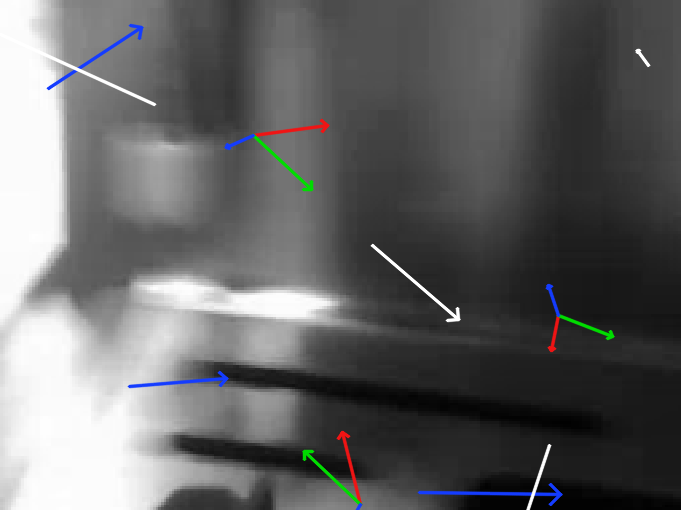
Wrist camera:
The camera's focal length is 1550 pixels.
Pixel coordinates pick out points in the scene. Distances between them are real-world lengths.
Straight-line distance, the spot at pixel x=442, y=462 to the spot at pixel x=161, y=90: 0.07 meters.
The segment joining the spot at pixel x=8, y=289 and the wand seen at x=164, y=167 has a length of 0.05 meters.
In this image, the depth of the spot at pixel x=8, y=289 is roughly 0.27 meters.
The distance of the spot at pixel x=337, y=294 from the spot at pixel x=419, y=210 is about 0.02 meters.
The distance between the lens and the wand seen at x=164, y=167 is 0.24 meters.
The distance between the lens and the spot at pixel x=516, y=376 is 0.25 meters.
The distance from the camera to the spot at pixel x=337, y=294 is 0.26 meters.
